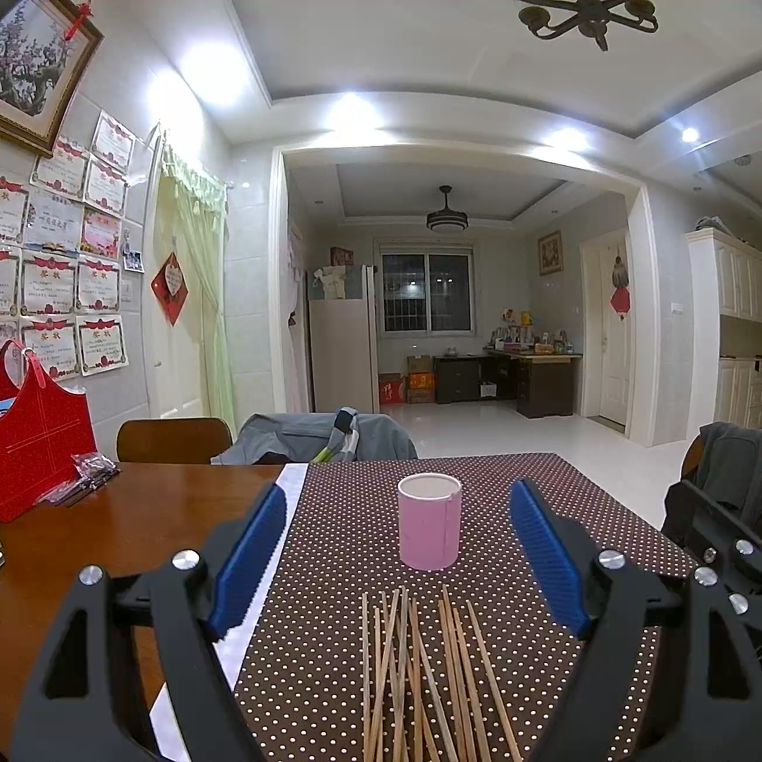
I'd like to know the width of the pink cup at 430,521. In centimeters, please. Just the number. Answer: 7.7
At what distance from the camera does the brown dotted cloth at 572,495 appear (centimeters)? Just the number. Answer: 59.2
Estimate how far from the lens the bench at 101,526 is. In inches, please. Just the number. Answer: 17.8
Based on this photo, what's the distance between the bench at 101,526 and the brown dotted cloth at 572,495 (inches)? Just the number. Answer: 34.3
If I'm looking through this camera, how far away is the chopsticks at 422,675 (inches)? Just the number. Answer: 10.0
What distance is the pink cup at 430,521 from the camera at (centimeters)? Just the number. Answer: 41.1
